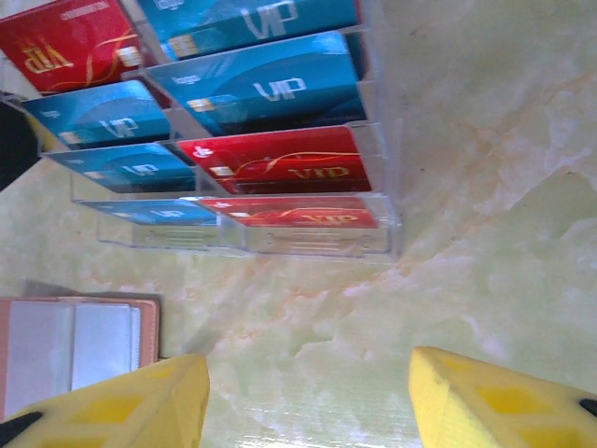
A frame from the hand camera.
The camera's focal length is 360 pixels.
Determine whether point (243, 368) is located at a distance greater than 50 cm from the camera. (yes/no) No
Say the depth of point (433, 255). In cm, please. 19.6 cm
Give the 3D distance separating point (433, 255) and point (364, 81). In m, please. 0.100 m
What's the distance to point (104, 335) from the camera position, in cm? 26.7 cm
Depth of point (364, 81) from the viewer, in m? 0.148 m
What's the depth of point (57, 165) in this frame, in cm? 31.8 cm
